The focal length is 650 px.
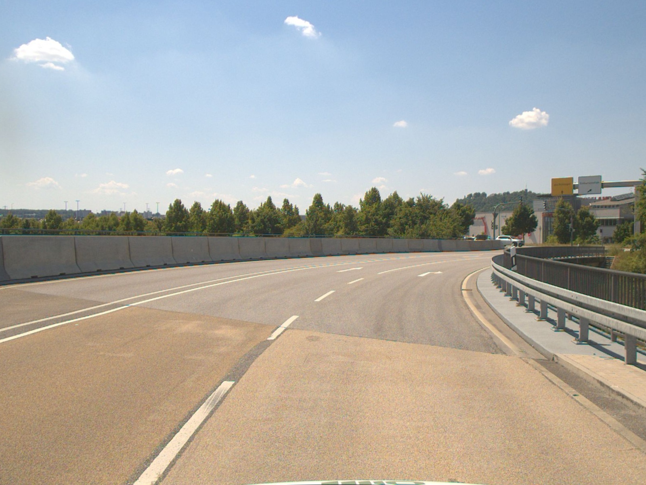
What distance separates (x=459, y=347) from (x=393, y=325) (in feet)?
7.45

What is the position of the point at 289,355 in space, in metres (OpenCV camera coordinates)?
(-0.44, 1.42, 8.69)

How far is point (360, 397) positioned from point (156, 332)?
489 centimetres

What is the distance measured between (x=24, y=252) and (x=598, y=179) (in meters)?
68.4

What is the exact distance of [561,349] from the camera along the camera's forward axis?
9.07m

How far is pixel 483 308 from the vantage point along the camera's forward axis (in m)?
15.1

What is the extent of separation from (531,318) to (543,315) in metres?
0.29

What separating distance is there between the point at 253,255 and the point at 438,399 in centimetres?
2977

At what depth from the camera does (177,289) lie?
57.7 ft

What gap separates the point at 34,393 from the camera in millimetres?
6275

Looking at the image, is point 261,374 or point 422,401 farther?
point 261,374

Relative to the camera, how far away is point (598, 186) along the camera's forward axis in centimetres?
7351

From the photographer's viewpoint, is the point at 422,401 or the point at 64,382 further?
the point at 64,382

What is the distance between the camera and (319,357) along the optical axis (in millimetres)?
8485

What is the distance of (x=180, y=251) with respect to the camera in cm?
2816

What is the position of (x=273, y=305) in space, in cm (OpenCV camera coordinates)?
(-111, 134, 1472)

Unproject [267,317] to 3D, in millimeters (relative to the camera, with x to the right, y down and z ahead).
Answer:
(-1065, 1378, 12661)

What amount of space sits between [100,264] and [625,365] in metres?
18.0

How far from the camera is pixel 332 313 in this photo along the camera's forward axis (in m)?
13.7

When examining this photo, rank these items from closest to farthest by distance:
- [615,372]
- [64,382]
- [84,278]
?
1. [64,382]
2. [615,372]
3. [84,278]

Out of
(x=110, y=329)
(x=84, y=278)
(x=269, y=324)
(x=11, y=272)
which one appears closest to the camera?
(x=110, y=329)

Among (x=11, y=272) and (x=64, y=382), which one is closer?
(x=64, y=382)

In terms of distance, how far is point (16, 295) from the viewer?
15037mm
